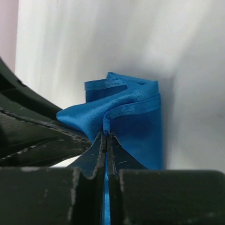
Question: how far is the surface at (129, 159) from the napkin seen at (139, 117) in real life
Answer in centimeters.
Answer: I get 6.7 cm.

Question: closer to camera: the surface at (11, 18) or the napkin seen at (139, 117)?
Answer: The napkin seen at (139, 117) is closer.

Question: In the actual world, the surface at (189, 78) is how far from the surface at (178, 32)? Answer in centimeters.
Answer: It comes to 3.7 cm.

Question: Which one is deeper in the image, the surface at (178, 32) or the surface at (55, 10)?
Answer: My answer is the surface at (55, 10).

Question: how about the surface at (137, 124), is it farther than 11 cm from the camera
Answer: yes

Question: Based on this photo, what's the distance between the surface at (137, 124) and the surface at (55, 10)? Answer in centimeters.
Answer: 25.8 cm or so.

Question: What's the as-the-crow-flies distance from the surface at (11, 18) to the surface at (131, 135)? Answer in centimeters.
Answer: Looks like 52.2 cm.

